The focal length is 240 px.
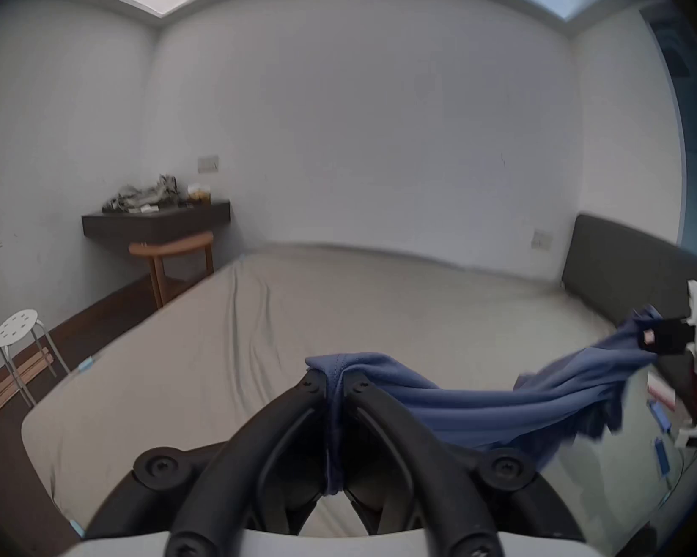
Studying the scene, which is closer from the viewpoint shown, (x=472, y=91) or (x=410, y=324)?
(x=410, y=324)

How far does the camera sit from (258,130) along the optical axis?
3.894 ft

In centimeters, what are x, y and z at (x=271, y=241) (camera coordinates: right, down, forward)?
(-48.4, -22.9, 144.7)

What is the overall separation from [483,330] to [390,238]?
0.780 metres

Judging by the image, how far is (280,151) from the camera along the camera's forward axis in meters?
1.228

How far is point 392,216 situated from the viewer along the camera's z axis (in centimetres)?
130.6

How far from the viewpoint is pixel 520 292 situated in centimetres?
104.6

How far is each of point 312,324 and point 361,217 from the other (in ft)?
2.709

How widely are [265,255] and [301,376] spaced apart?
841 mm

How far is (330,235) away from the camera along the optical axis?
1.389 meters

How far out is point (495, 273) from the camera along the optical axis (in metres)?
1.293

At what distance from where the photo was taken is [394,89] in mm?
1028

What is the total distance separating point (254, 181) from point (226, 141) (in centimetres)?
34.8

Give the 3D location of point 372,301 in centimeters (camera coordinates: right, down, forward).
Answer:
(8.5, 8.1, 85.2)

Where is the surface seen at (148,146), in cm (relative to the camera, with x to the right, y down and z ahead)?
(-157.1, -104.1, 125.0)

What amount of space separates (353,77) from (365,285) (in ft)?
3.739

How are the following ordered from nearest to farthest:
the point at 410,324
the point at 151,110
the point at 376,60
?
the point at 410,324 < the point at 376,60 < the point at 151,110

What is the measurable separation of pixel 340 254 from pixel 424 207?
1.779 feet

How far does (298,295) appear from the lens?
32.96 inches

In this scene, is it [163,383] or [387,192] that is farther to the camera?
[387,192]

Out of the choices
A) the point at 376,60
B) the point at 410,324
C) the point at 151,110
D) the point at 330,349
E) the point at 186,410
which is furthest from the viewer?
the point at 151,110

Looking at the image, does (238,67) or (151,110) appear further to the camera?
(151,110)

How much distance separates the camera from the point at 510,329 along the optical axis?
2.399 ft
